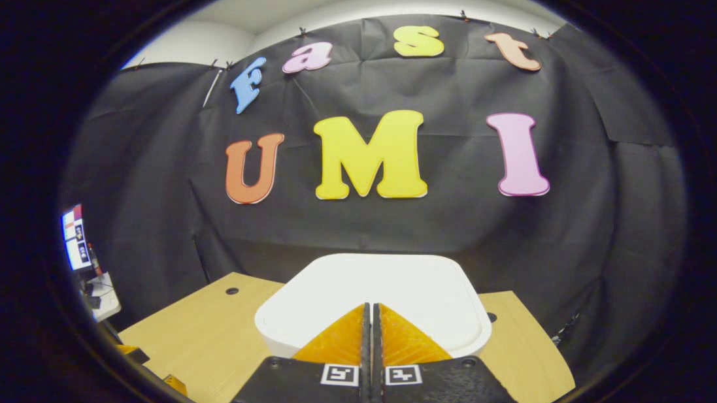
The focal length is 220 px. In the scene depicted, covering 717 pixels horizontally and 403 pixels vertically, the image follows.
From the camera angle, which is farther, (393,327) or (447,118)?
(447,118)

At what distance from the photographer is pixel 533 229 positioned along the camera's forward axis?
1.499 feet

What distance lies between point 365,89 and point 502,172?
0.531 meters

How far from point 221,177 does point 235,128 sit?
257mm

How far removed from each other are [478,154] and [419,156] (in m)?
0.176

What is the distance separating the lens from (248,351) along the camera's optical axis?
0.319 metres

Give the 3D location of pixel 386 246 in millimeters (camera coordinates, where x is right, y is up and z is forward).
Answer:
(84, -153, 608)

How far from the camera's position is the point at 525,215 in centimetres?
46.2

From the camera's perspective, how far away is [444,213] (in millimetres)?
553

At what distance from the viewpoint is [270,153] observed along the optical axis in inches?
28.26

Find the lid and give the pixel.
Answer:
[411, 286]

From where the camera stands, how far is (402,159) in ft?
1.917

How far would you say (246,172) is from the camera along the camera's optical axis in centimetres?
74.3

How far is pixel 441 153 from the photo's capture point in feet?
1.805

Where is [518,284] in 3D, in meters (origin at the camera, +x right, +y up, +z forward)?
(0.537, -0.304, 0.489)

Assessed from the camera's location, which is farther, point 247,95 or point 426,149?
point 247,95

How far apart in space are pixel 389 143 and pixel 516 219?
0.455m

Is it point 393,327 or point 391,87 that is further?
point 391,87
